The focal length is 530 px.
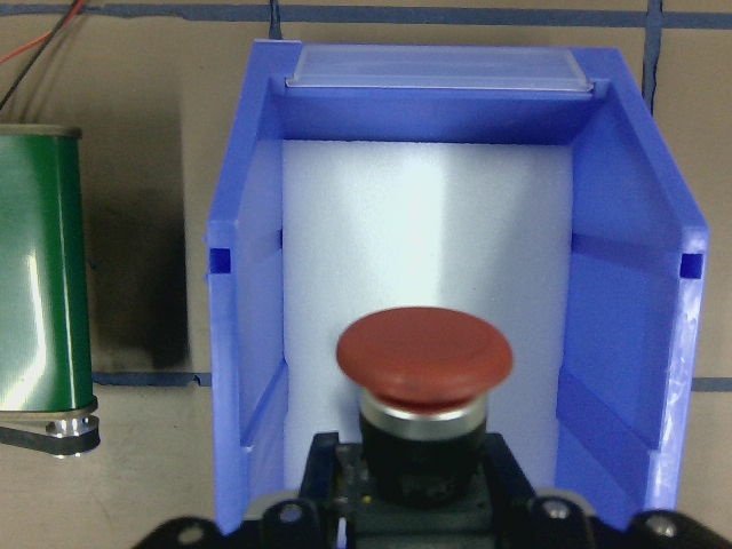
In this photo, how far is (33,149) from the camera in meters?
0.26

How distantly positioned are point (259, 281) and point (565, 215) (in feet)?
0.60

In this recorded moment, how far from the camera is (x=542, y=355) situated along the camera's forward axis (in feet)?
1.08

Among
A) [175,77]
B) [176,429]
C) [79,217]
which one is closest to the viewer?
[79,217]

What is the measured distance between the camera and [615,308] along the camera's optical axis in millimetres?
267

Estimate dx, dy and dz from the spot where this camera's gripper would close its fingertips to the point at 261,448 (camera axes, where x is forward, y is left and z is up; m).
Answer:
(0.097, 0.063, -0.027)

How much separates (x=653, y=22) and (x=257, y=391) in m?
0.30

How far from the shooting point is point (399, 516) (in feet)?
0.37

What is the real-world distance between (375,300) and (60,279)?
0.17 metres

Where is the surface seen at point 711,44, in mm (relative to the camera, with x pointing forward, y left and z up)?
(311, -202, 136)

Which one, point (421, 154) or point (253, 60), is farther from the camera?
point (421, 154)

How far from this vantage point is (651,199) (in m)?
0.23

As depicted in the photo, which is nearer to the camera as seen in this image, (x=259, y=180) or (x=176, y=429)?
(x=259, y=180)

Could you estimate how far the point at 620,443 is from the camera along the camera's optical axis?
0.26 m

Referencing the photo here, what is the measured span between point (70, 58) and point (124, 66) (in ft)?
0.11

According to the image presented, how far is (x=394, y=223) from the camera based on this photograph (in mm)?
318

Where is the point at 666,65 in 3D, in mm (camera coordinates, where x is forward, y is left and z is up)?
(312, -175, 123)

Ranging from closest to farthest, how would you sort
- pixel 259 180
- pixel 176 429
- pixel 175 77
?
1. pixel 259 180
2. pixel 175 77
3. pixel 176 429

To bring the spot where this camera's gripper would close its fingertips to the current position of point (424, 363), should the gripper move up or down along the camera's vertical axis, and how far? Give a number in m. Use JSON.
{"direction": "up", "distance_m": 0.036}

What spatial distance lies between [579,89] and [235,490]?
9.93 inches

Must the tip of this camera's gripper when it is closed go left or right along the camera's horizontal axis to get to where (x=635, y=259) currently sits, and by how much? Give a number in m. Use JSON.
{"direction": "right", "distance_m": 0.113}

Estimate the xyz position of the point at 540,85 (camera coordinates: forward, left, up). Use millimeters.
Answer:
(267, -86, 95)

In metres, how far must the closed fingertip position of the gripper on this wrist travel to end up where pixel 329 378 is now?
0.17

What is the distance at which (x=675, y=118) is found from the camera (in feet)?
1.04

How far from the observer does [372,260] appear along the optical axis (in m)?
0.32

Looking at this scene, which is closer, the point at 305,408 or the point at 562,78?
the point at 562,78

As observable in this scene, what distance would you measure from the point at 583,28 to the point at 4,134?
1.036ft
